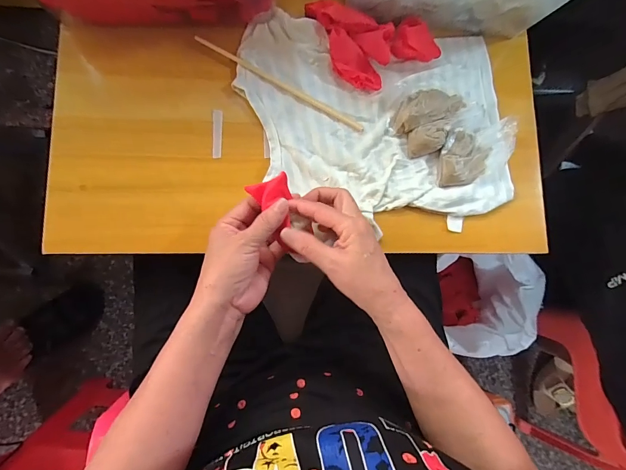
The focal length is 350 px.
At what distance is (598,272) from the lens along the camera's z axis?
58.7cm

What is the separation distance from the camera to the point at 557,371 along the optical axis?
0.888 metres

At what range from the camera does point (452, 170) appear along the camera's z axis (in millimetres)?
425

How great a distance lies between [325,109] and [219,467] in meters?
0.380

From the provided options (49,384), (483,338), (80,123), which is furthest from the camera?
(49,384)

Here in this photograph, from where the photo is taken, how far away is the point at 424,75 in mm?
447

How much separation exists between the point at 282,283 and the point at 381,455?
345 millimetres

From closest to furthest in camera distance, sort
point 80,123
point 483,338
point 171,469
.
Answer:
point 171,469
point 80,123
point 483,338

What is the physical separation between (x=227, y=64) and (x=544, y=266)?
701 millimetres

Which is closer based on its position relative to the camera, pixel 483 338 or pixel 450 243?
pixel 450 243

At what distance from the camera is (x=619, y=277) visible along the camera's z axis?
0.566 meters

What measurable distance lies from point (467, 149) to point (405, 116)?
0.087 metres

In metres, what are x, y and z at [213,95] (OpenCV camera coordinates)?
(-0.121, -0.168, 0.419)

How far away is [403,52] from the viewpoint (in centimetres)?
43.6

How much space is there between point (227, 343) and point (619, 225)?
27.46 inches

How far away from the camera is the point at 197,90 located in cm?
41.8

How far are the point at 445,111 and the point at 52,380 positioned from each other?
37.63 inches

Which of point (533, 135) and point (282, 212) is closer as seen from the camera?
point (282, 212)

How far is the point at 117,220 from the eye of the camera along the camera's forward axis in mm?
380

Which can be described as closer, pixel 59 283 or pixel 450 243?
pixel 450 243

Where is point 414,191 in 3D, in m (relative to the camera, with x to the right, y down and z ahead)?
(0.124, -0.053, 0.425)

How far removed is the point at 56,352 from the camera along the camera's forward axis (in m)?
0.788

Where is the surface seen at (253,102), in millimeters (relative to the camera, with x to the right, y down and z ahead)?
(-71, -158, 415)
